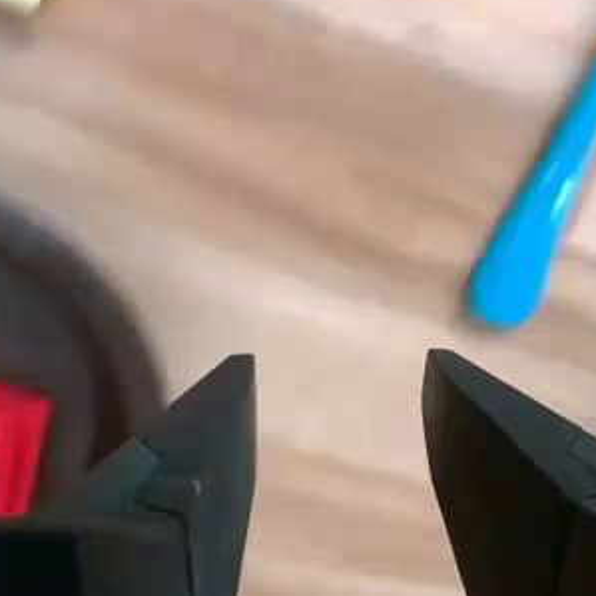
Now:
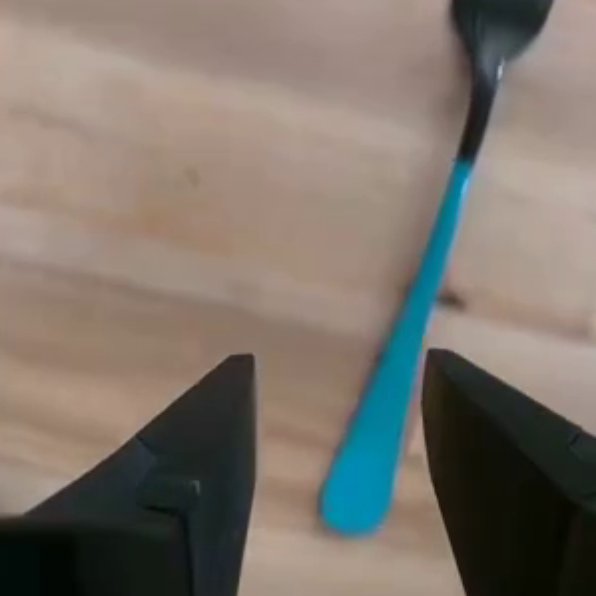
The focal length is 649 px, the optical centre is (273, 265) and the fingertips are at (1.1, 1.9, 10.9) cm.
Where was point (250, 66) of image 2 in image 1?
out of view
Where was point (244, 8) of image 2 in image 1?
out of view
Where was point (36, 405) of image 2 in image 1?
[186, 147]
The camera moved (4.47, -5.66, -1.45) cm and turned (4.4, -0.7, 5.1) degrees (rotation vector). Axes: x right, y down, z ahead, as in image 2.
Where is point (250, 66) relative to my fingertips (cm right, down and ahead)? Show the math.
Match in image 1: out of view, so can't triangulate
Estimated depth ~ 17.3 cm
Right of the camera = (x - centre x) * depth / focal length = (250 - 273) * 17.3 / 649 = -0.6 cm
Down from the camera = (y - centre y) * depth / focal length = (66 - 265) * 17.3 / 649 = -5.3 cm
Offset = (right, down, depth) - fingertips = (-0.6, -5.3, 17.3) - (1.1, 1.9, 10.9) = (-1.7, -7.2, 6.4) cm
Between the fingers? no
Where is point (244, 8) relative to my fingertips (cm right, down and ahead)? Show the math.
Match in image 1: out of view, so can't triangulate
Estimated depth ~ 17.1 cm
Right of the camera = (x - centre x) * depth / focal length = (244 - 273) * 17.1 / 649 = -0.8 cm
Down from the camera = (y - centre y) * depth / focal length = (8 - 265) * 17.1 / 649 = -6.8 cm
Offset = (right, down, depth) - fingertips = (-0.8, -6.8, 17.1) - (1.1, 1.9, 10.9) = (-1.9, -8.7, 6.2) cm
Between the fingers? no
